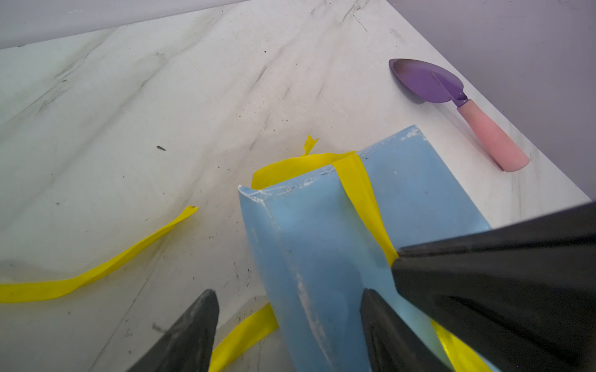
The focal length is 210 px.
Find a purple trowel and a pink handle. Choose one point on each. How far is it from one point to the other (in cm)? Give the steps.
Purple trowel: at (427, 79), depth ~ 27.8 cm
Pink handle: at (506, 152), depth ~ 26.2 cm
Difference in the image plane ~ 12.9 cm
Depth difference = 27.8 - 26.2 = 1.6 cm
Distance = sqrt(difference in the image plane**2 + depth difference**2) = sqrt(12.9**2 + 1.6**2) = 13.0 cm
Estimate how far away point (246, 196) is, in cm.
11.2
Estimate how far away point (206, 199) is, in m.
0.177
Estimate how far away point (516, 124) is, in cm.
37.7
